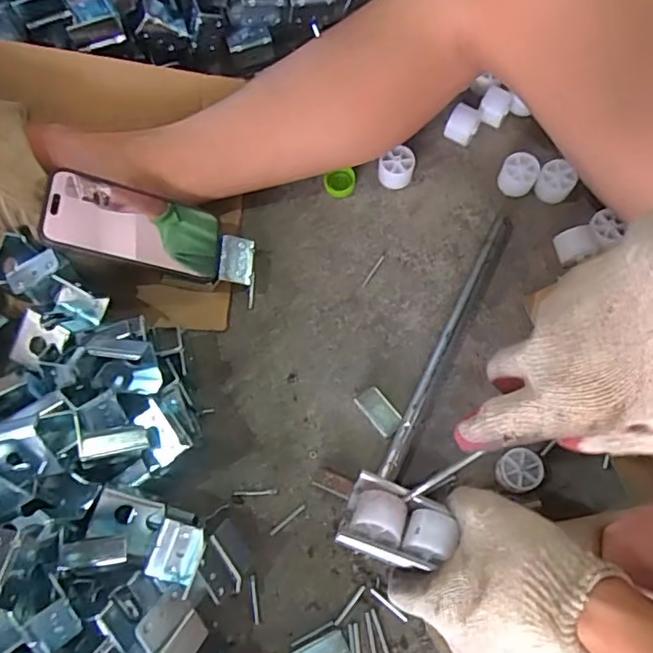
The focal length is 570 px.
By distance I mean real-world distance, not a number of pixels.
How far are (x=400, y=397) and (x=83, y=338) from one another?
0.921 ft

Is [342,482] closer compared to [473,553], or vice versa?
[473,553]

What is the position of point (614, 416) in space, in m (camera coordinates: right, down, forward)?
(0.117, 0.036, 0.227)

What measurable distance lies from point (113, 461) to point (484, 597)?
29.4 cm

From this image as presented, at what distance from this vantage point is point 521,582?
310mm

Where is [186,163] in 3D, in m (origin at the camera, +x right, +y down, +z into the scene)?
(-0.127, -0.148, 0.523)

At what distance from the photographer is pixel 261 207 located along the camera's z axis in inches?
22.64

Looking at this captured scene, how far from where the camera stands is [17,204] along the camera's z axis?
0.468 metres

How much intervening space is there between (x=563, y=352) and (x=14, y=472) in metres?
0.374

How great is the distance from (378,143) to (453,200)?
0.316 feet

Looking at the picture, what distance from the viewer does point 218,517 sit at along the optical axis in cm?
48.4

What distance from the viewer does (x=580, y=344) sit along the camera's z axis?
0.782 feet

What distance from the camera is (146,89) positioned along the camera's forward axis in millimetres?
554

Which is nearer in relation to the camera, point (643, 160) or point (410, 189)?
point (643, 160)

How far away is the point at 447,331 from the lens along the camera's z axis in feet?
1.678

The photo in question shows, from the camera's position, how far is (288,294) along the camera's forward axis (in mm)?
550

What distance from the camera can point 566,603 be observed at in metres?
0.292

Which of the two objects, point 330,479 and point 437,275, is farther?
point 437,275

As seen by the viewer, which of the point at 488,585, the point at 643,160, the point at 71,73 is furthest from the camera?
the point at 71,73

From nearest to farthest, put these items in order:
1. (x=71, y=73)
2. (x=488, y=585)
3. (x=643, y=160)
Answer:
(x=488, y=585), (x=643, y=160), (x=71, y=73)

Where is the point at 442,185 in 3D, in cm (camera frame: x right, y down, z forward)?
(11.7, -14.2, 57.9)

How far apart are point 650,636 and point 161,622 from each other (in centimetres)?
30.1

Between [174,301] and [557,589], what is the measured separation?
40.4cm
